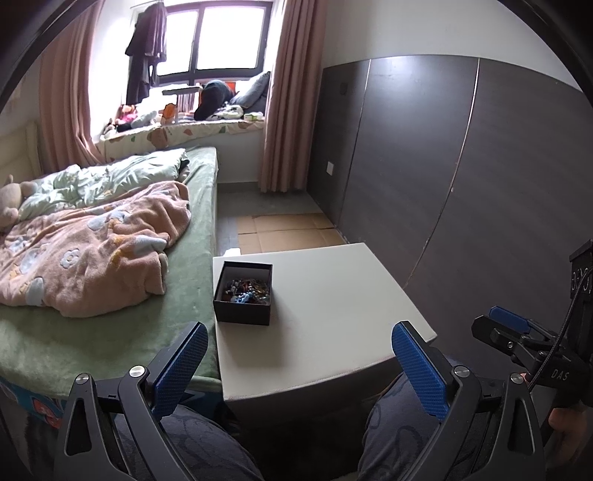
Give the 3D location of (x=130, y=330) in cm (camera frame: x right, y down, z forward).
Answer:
(-33.3, 14.7, 34.5)

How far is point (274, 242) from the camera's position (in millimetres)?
1403

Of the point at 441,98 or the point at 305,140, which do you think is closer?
the point at 441,98

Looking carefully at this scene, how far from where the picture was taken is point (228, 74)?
6.218 feet

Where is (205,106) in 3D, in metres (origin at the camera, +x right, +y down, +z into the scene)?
(-0.819, -1.328, 1.563)

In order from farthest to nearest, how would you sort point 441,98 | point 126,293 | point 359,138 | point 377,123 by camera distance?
point 359,138 → point 377,123 → point 441,98 → point 126,293

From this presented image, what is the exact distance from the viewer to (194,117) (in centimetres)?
156.8

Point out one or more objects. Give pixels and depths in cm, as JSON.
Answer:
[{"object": "table", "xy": [334, 315], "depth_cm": 45.5}]

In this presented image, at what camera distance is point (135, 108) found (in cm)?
163.7

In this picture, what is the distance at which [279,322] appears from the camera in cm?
42.7

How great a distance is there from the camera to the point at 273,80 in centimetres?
128.6

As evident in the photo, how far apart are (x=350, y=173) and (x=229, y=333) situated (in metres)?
1.237

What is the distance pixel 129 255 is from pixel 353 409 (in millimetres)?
804

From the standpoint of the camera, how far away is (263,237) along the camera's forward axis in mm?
1433

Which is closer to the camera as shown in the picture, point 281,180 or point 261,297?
point 261,297

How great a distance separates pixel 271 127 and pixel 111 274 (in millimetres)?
1566

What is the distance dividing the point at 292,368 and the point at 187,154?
1570mm

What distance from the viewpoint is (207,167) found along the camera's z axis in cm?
113.7
